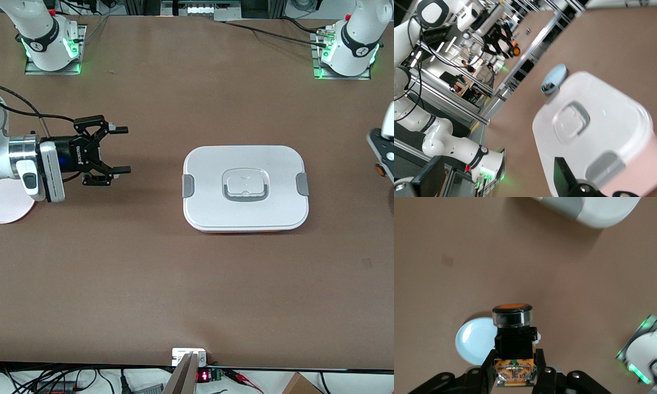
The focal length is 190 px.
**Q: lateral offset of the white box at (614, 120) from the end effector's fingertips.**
19.6 cm right

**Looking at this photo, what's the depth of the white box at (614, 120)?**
Roughly 33.8 cm

